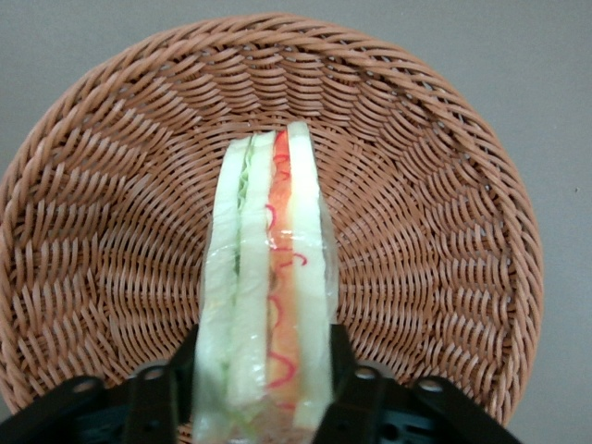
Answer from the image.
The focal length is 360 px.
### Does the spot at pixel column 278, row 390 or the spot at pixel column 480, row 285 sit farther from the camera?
The spot at pixel column 480, row 285

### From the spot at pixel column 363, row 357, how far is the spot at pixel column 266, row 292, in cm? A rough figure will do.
Approximately 13 cm

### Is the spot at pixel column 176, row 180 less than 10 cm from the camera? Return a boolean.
False

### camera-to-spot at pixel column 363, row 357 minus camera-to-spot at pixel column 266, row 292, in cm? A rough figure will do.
Approximately 11 cm

